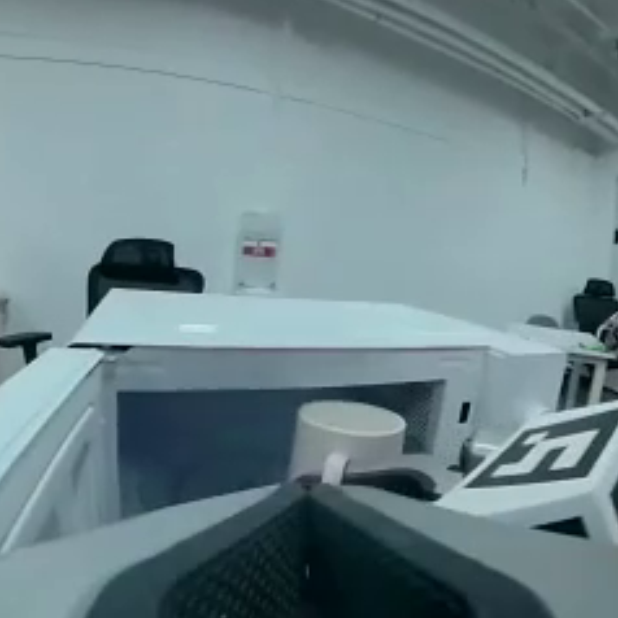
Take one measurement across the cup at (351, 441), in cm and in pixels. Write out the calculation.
Actual size ~ 7.5 cm
Opposite edges: (294, 436), (400, 447)
Apparent size = sqrt((400 - 294)**2 + (447 - 436)**2) = 107 px
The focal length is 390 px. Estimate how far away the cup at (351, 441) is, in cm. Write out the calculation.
Depth = focal length * actual size / apparent size = 390 * 7.5 / 107 = 27.3 cm
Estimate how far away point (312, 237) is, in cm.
258.2
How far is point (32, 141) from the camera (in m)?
1.941
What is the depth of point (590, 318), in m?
3.346
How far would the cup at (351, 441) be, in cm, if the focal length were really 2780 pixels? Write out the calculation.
Depth = focal length * actual size / apparent size = 2780 * 7.5 / 107 = 194.9 cm
